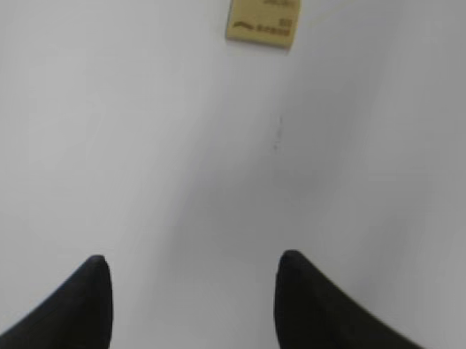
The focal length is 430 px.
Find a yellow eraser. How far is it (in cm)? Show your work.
Location: (258, 21)
Edge pixels: (230, 14), (296, 24)
Span in pixels = sqrt((296 - 230)**2 + (24 - 14)**2) = 67 px
Actual span ~ 3.3 cm
Distance from the camera = focal length * actual span / span in pixels = 430 * 3.3 / 67 = 21.2 cm
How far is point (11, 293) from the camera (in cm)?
23.6
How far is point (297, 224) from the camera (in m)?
0.239
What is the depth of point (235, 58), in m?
0.218
